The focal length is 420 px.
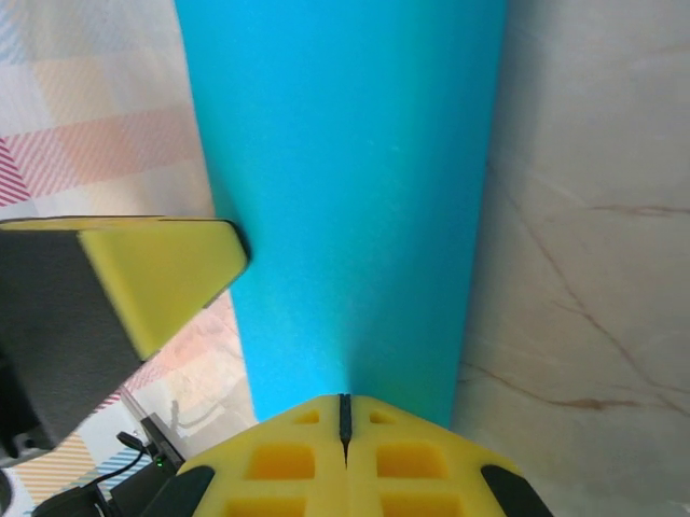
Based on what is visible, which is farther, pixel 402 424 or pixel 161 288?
pixel 161 288

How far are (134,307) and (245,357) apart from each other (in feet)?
0.222

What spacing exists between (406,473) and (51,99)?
0.286 metres

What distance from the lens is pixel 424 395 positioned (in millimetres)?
88

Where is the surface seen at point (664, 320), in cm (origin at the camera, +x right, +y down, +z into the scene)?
(4.0, 0.7, 5.1)

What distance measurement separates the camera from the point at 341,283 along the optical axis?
0.095 m

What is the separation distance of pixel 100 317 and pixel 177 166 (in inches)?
2.49

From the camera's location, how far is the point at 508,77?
54 mm

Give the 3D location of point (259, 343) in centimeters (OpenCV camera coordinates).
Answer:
(-2.8, 2.8, 14.5)

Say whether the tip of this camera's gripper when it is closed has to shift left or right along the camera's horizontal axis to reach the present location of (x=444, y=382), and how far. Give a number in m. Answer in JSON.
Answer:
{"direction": "right", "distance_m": 0.019}

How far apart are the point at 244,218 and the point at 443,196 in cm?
6.9

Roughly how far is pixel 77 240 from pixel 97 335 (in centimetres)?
2.4

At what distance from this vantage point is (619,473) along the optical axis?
2.53 inches

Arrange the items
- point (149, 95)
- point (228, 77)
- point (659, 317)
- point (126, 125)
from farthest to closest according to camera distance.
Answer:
point (126, 125) > point (149, 95) > point (228, 77) > point (659, 317)

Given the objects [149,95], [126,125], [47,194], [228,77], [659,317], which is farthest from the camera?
[47,194]

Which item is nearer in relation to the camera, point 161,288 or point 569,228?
point 569,228

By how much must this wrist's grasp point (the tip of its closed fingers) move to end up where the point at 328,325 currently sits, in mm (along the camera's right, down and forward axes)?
(-4, -19, 13)

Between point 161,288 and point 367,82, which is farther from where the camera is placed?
point 161,288

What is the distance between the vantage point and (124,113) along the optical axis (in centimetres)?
16.4

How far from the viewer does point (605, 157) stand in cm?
4.9

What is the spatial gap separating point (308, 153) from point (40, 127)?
314mm

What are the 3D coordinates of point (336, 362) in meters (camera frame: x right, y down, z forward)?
(-0.001, 0.026, 0.109)

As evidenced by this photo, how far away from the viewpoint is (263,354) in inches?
5.79

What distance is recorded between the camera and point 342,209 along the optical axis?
0.085 metres

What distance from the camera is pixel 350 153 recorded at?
7.7 centimetres

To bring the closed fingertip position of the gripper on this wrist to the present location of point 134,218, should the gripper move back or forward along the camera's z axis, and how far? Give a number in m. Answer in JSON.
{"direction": "forward", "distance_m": 0.044}

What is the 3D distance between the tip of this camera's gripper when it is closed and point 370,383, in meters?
0.012
